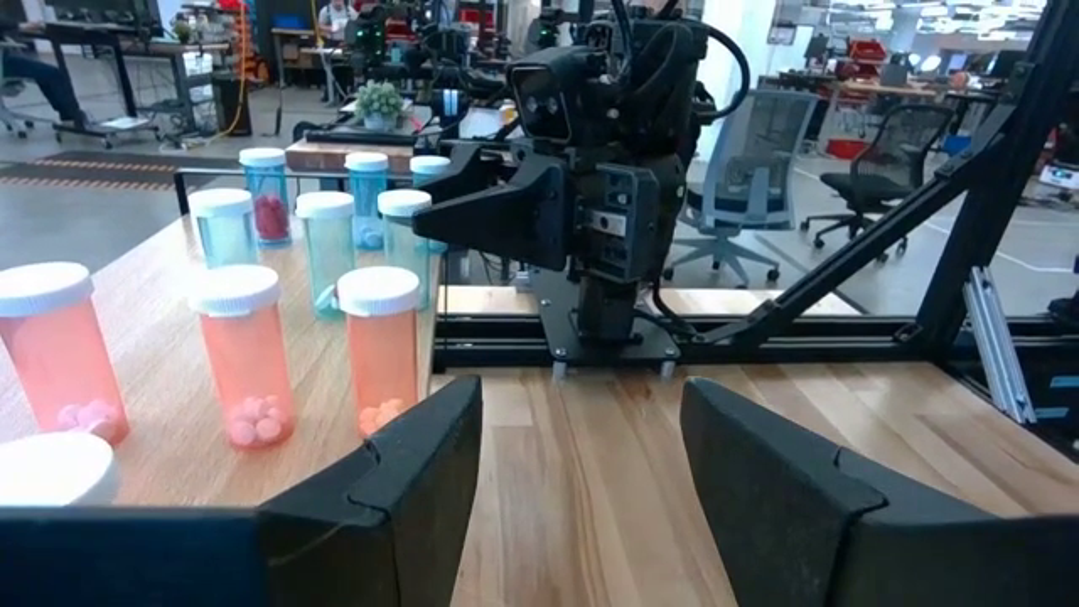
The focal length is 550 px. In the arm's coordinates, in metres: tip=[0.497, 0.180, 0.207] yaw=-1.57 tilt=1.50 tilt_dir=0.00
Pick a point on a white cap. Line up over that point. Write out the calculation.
White cap: at (376, 289)
Going straight down, the gripper lands: below the picture
Offset right in the picture ≈ -0.064 m
Offset up in the picture ≈ 0.069 m
Picture right, in the arm's axes = (cos(yaw), sin(yaw)) = (cos(-1.57), sin(-1.57)) = (0.001, -1.000)
Picture up, in the arm's axes = (-sin(yaw), cos(yaw)) = (1.000, 0.001)
Move = offset right × picture right + offset up × picture up = -0.064 × (0.001, -1.000) + 0.069 × (1.000, 0.001) = (0.069, 0.064) m
Goal = tip + move = (0.497, 0.180) + (0.069, 0.064) = (0.566, 0.244) m
Length of the move = √(0.069² + 0.064²) = 0.094 m
Lined up to begin with (within 0.02 m)? 0.094 ≥ 0.02, so no
